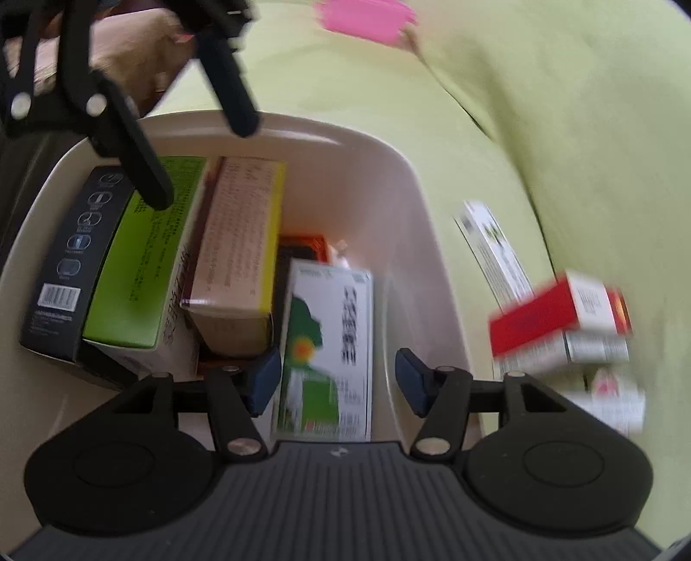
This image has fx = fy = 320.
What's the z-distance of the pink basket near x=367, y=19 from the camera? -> 24.5 inches
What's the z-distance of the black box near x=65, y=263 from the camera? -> 4.8 inches
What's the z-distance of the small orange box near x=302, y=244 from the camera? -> 10.2 inches
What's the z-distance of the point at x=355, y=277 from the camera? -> 8.4 inches
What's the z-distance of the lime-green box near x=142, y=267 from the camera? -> 5.2 inches
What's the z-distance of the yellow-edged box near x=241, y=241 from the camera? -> 6.2 inches
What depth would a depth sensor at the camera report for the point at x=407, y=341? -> 7.2 inches
